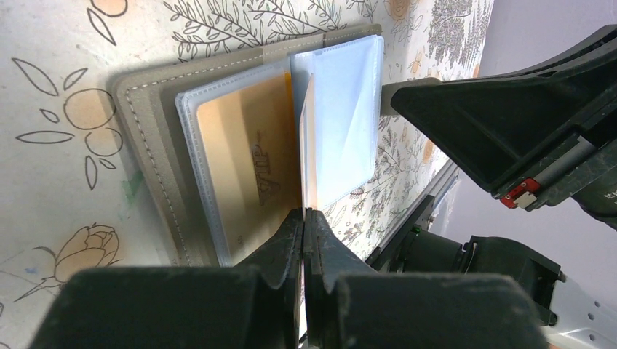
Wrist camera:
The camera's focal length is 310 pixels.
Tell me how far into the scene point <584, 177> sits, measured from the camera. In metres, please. Approximately 0.15 m.
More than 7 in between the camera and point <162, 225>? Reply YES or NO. NO.
